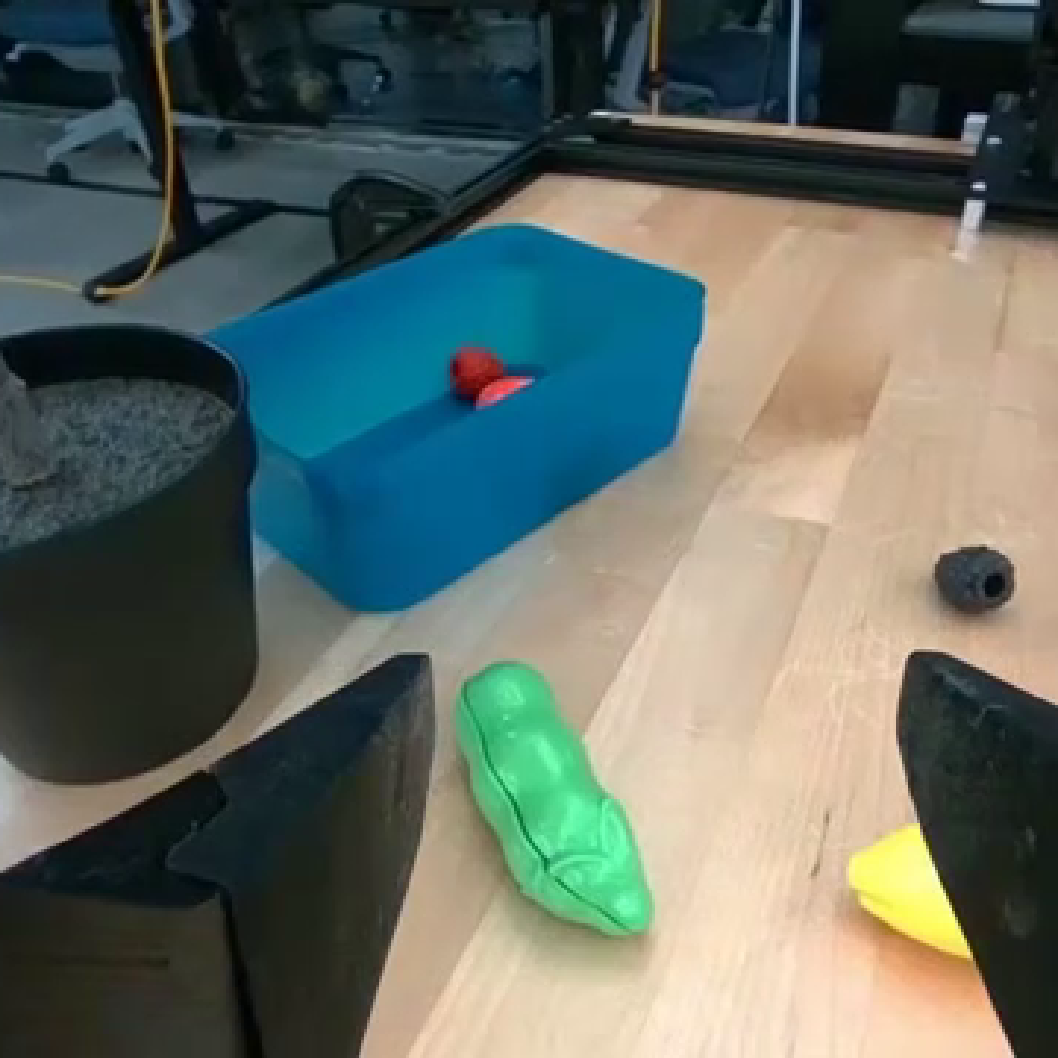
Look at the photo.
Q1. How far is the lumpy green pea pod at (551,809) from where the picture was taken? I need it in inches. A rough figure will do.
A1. 9 inches.

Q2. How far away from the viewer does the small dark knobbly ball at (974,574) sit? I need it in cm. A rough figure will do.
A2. 31 centimeters.

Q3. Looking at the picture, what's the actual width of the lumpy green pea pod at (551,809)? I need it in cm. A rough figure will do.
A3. 3 centimeters.

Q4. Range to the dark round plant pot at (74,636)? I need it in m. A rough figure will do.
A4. 0.23 meters.

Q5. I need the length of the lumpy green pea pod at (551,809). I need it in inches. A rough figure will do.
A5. 3 inches.

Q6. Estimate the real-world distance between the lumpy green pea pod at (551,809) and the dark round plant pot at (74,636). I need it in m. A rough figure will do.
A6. 0.12 meters.

